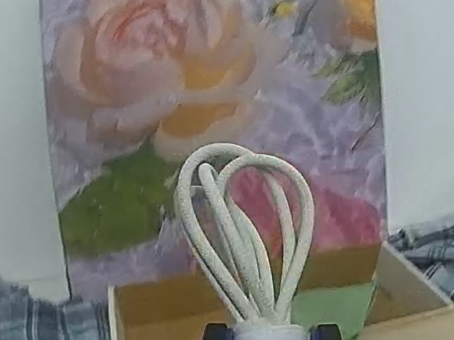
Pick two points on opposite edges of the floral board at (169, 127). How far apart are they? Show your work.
Physical span ≈ 29.1 cm
Edges: (49, 137), (380, 112)
Span in pixels = sqrt((380 - 49)^2 + (137 - 112)^2) = 332 px
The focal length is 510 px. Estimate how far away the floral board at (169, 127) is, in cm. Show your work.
Depth = focal length * physical span / span in pixels = 510 * 29.1 / 332 = 44.7 cm
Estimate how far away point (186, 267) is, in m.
0.436
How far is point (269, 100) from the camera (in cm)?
42.9
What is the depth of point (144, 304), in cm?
38.7
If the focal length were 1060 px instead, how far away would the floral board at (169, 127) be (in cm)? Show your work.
Depth = focal length * physical span / span in pixels = 1060 * 29.1 / 332 = 92.9 cm
